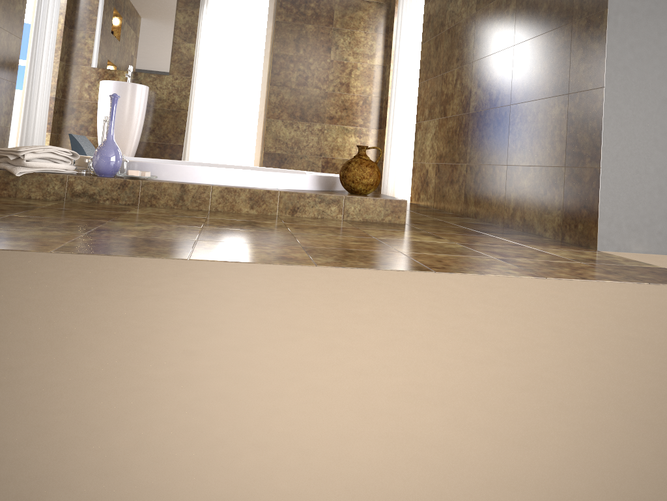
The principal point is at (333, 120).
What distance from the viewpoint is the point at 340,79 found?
20.3 feet

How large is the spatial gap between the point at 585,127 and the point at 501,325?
180 cm

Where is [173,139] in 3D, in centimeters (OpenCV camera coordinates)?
(-166, 20, 585)

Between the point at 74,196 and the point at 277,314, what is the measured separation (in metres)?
2.00

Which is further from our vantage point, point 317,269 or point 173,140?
point 173,140

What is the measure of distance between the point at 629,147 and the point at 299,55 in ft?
13.5

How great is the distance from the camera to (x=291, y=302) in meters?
1.09

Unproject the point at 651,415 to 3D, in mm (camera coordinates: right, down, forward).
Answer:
(386, 358, 684)

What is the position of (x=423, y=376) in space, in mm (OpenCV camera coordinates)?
(121, 342, 754)

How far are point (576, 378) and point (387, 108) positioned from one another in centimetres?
530

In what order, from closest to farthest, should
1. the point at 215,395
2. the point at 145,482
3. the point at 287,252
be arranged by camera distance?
the point at 145,482 < the point at 215,395 < the point at 287,252

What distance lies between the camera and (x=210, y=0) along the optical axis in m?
5.97

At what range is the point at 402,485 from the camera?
49cm

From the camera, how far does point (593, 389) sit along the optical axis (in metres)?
0.76

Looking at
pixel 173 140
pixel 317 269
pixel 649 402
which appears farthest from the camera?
pixel 173 140

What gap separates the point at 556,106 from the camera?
285 cm

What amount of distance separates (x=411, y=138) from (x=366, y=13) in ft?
4.92

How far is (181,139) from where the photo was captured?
586 cm

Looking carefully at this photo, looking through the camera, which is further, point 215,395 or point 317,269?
point 317,269

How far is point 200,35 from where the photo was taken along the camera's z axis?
5.93m

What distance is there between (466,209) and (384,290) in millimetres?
2660

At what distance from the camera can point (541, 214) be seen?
2.89m

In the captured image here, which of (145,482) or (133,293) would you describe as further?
(133,293)
